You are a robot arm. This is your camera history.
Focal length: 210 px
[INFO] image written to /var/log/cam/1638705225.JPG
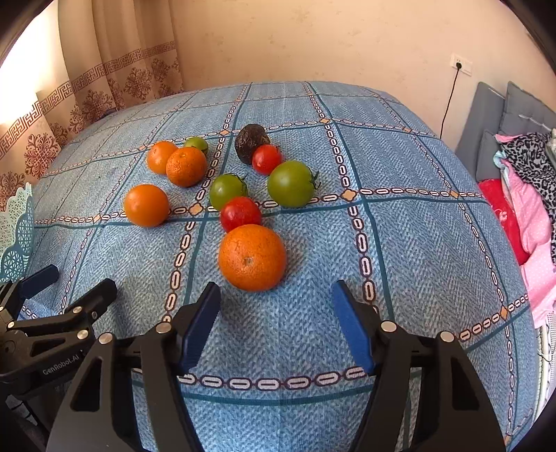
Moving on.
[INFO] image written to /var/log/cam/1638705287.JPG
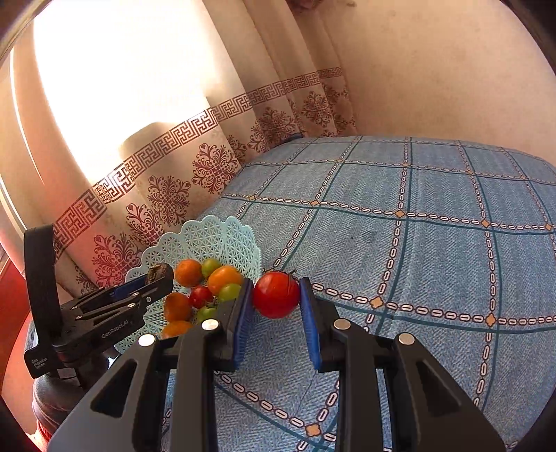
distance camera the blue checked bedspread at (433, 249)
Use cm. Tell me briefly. Maybe 19.1 centimetres.
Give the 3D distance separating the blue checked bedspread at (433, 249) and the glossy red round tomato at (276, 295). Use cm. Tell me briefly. Best guess: 19.4 centimetres.
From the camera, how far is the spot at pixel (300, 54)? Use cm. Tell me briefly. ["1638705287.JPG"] I'd say 56.3 centimetres.
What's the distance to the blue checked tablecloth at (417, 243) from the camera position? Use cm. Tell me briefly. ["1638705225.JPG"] About 13.1 centimetres from the camera.
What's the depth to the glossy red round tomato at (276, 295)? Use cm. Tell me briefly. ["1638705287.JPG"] 11.0 centimetres.
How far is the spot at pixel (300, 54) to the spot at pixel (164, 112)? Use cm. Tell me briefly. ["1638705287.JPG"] Best guess: 51.3 centimetres.
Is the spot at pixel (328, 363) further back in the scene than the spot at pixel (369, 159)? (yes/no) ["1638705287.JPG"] No
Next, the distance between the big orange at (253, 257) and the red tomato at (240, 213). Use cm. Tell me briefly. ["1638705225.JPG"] Around 3.9 centimetres.
